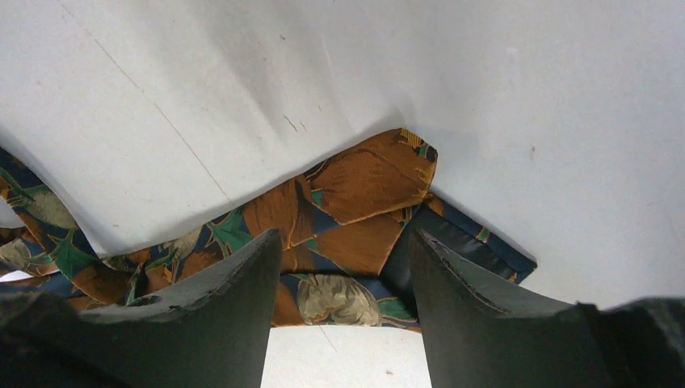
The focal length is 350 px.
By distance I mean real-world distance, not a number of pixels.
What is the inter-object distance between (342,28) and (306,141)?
53 mm

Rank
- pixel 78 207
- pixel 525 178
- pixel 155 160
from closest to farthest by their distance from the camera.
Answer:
pixel 525 178
pixel 155 160
pixel 78 207

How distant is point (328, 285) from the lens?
0.194 metres

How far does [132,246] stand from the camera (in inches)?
10.52

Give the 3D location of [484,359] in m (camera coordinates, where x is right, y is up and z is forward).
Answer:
(0.027, -0.032, 0.068)

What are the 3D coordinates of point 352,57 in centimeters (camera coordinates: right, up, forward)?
(0.3, 5.6, 14.3)

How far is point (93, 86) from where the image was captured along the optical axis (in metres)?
0.208

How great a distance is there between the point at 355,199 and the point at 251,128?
68mm

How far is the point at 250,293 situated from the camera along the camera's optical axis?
10.3 cm

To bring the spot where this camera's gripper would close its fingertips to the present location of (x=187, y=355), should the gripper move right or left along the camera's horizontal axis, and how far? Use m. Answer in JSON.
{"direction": "left", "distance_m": 0.028}

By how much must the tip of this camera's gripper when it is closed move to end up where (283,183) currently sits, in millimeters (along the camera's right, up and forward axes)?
(-31, 23, 31)

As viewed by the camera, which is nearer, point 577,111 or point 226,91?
point 577,111

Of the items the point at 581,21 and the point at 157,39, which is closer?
the point at 581,21

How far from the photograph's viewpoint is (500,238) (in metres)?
0.151

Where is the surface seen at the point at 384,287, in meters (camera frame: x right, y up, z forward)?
(0.020, -0.048, 0.179)

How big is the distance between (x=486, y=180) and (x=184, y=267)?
0.599 feet

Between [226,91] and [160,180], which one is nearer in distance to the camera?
[226,91]

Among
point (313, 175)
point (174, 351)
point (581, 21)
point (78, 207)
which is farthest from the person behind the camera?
point (78, 207)

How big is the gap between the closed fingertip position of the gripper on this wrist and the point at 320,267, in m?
0.053

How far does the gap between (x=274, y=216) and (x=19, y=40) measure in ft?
0.657

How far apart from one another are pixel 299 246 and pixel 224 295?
0.354ft

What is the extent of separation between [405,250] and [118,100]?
0.615ft

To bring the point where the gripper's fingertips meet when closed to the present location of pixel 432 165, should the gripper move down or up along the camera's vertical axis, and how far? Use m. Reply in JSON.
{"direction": "up", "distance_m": 0.029}

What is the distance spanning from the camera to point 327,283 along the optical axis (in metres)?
0.194

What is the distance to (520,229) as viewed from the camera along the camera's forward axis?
147 millimetres

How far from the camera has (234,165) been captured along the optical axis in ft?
0.629

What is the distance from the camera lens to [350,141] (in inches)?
6.26
